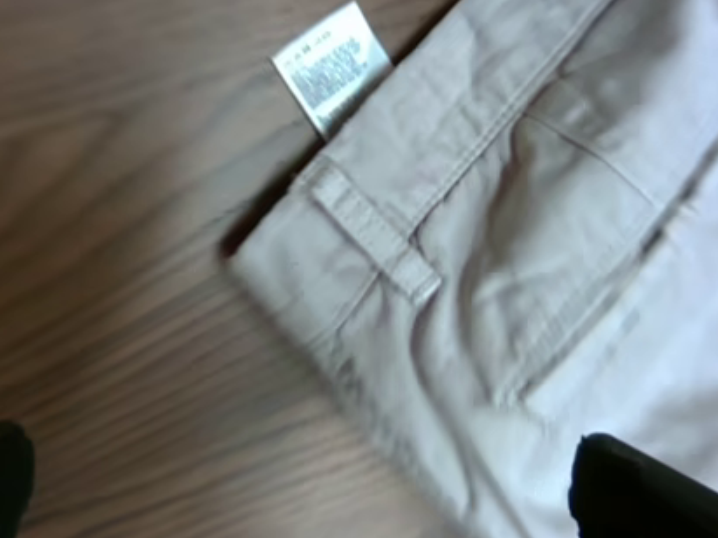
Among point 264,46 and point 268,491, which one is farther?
point 268,491

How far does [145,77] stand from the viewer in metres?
0.181

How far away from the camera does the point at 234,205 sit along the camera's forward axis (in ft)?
0.645

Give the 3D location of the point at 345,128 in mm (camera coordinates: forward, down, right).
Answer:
(199, -49, -5)

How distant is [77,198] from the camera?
179mm

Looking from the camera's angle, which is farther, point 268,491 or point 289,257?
point 268,491

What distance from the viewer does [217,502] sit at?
0.209 meters

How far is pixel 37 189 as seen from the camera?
0.175m

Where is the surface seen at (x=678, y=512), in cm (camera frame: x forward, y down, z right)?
(7.4, 3.0, 3.9)

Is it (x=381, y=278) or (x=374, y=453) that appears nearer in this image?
(x=381, y=278)

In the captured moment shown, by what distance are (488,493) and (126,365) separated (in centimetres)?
14.4

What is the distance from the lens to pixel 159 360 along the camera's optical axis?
19.5cm

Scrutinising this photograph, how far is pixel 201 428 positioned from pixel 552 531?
14.7cm

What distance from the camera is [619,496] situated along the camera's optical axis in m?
0.087

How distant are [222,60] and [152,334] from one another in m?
0.098

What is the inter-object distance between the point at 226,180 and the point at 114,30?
0.061m

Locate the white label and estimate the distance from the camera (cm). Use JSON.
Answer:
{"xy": [331, 65], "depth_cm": 20.1}

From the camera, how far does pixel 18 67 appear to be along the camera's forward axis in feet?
0.553
